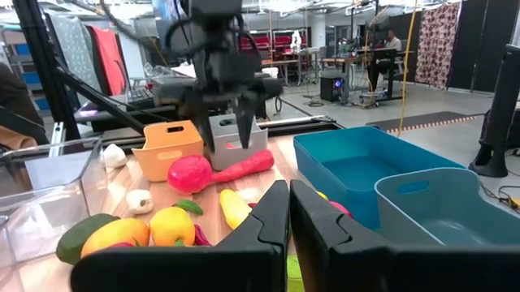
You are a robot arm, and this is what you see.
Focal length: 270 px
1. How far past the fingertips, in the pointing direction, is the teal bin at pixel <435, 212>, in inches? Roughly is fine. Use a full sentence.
Looking down the gripper's axis, the fingertips are behind the teal bin at pixel <435, 212> by 8 inches.
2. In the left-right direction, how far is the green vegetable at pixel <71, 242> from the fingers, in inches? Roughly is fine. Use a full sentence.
With respect to the gripper tips, the lateral displacement of the green vegetable at pixel <71, 242> is 9 inches left.
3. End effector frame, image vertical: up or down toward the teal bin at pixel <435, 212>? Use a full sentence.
Going by the hand-eye camera, the hand must shift toward the teal bin at pixel <435, 212> down.
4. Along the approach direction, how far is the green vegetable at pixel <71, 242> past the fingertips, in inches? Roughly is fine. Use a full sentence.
To be level with the green vegetable at pixel <71, 242>, the gripper must still advance 6 inches.
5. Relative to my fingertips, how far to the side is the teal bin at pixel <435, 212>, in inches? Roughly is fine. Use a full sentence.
The sideways correction needed to align the end effector with the teal bin at pixel <435, 212> is 9 inches right.
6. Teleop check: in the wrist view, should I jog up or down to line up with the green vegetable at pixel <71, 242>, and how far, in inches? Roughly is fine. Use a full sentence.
The tool-frame vertical offset from the gripper line to the green vegetable at pixel <71, 242> comes out to 6 inches down.
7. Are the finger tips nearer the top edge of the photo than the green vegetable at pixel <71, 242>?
Yes.
